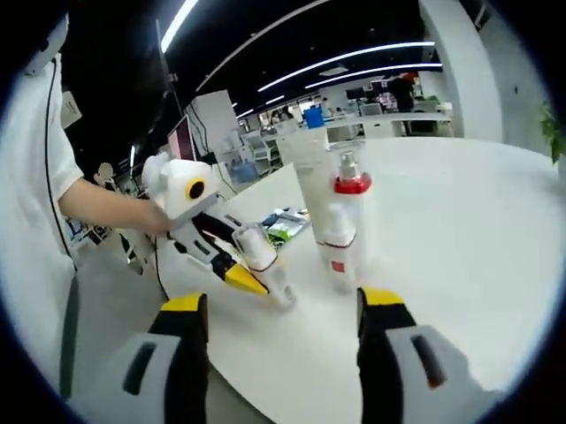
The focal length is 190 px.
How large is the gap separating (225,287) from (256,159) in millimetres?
3471

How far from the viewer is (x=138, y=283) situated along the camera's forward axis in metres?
0.27

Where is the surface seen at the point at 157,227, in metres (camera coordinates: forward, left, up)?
(0.209, 0.166, -0.022)

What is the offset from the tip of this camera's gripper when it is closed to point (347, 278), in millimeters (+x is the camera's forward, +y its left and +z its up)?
(60, -61, -20)

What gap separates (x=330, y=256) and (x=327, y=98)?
559.5 centimetres

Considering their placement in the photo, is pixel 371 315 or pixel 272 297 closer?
pixel 371 315

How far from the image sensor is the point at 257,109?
15.743ft

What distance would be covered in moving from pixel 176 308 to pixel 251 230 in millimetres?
101

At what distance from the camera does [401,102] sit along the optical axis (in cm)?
273.1

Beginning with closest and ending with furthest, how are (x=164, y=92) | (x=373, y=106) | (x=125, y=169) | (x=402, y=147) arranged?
(x=164, y=92) < (x=402, y=147) < (x=373, y=106) < (x=125, y=169)

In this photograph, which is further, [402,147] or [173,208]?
[402,147]

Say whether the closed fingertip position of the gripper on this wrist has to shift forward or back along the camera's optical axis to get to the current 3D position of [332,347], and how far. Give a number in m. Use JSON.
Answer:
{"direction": "forward", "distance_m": 0.020}

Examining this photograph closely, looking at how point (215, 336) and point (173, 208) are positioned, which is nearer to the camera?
point (173, 208)

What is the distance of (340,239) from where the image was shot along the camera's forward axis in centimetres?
16.8

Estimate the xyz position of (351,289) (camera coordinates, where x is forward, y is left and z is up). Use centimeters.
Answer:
(20.0, -8.5, -9.5)

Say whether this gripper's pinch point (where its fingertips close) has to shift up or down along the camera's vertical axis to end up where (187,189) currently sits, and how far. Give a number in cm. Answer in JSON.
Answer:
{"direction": "up", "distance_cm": 7.8}

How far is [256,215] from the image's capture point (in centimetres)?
49.7

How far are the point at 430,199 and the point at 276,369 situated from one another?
15.78 inches

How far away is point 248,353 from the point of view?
16.5cm

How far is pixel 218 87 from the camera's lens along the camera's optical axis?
3.96 m

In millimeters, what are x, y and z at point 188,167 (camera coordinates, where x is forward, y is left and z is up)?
(180, 101, 47)

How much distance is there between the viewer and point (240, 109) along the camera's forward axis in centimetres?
478.5

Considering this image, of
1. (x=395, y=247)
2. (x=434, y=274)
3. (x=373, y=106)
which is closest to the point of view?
(x=434, y=274)

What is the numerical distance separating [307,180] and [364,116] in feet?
12.06

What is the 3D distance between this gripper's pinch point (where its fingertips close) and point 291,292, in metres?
0.09

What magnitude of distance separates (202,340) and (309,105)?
5637 millimetres

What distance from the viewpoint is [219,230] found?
0.743 ft
